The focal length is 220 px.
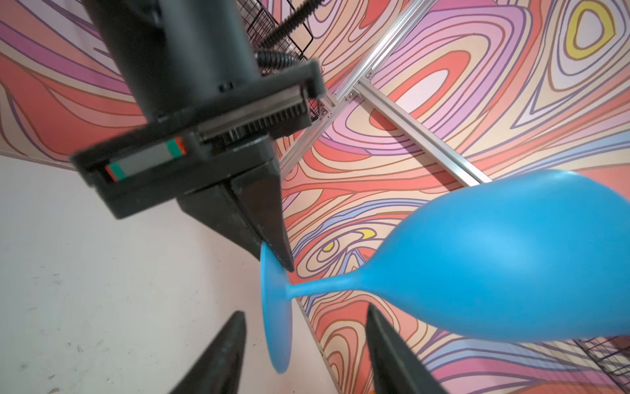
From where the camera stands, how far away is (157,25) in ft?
0.240

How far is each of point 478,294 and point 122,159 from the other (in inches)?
6.04

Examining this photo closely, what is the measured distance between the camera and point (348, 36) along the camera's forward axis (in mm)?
516

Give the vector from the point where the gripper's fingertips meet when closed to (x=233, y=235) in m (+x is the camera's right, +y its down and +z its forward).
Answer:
(-0.033, -0.032, 0.015)

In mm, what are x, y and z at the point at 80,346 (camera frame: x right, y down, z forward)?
(-247, 157, 244)

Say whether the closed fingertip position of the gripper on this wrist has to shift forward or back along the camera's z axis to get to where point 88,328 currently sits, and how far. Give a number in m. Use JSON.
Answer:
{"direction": "forward", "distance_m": 0.164}

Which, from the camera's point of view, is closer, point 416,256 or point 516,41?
point 416,256

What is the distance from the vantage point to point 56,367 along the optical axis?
22.3cm

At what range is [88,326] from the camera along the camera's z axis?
26.0cm

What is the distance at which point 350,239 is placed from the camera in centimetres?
55.0

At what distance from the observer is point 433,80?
0.507 metres

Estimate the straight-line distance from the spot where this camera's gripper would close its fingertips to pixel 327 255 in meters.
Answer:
0.493

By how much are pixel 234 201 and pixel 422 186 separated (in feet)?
1.583

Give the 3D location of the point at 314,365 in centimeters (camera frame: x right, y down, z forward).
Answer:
(2.7, 32.6, 45.4)

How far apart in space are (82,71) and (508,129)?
741mm

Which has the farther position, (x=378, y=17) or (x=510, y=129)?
(x=378, y=17)

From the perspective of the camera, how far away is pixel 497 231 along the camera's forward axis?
0.098m

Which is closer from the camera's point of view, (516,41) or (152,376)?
(152,376)

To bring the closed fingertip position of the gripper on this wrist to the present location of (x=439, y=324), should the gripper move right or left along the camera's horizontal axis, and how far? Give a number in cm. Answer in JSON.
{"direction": "right", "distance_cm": 7.0}

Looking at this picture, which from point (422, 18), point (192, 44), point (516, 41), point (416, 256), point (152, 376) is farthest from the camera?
point (422, 18)

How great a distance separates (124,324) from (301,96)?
14.06 inches

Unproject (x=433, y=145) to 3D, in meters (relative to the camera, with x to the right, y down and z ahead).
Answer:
(0.269, -0.098, 0.450)

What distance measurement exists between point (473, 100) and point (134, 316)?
692 millimetres

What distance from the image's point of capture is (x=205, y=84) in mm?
82

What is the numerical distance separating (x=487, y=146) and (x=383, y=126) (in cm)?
21.4

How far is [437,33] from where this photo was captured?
1.702 ft

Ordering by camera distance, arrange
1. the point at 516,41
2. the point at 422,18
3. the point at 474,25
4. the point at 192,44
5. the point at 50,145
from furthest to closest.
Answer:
the point at 422,18, the point at 474,25, the point at 516,41, the point at 50,145, the point at 192,44
